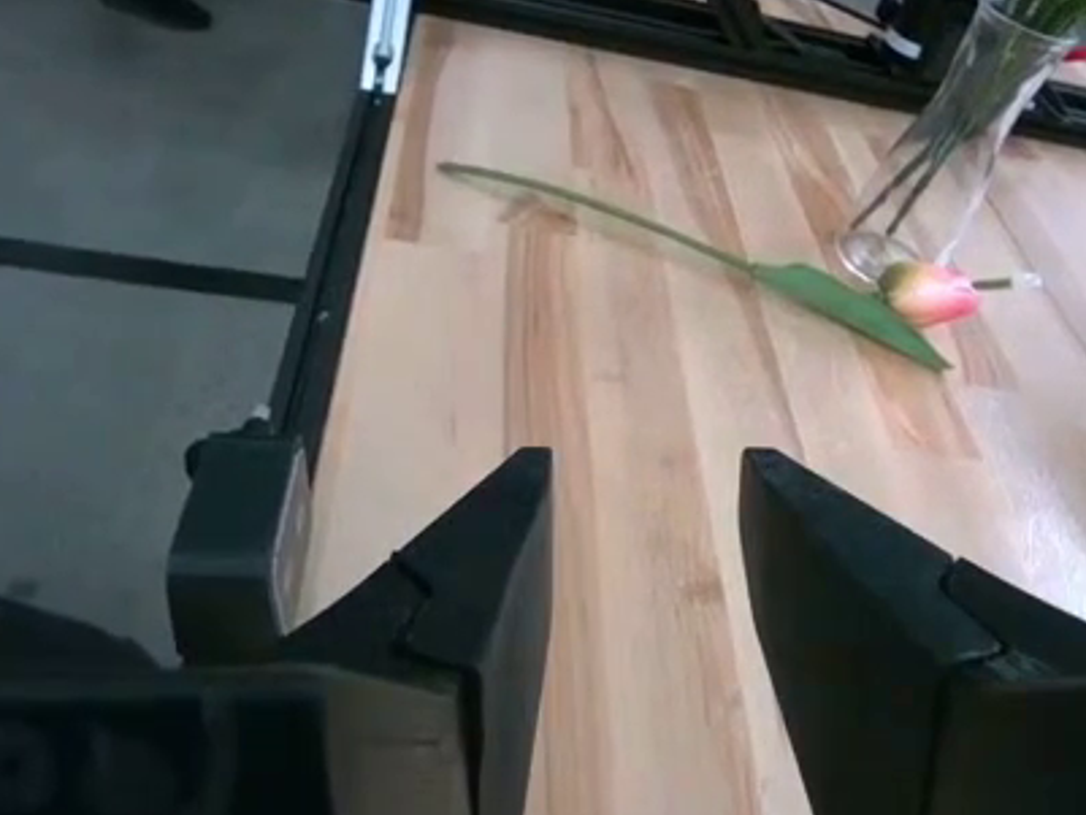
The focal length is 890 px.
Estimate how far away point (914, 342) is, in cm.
41.9
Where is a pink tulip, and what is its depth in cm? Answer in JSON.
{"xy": [927, 291], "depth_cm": 41.6}
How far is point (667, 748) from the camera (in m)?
0.258
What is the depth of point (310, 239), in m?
1.603
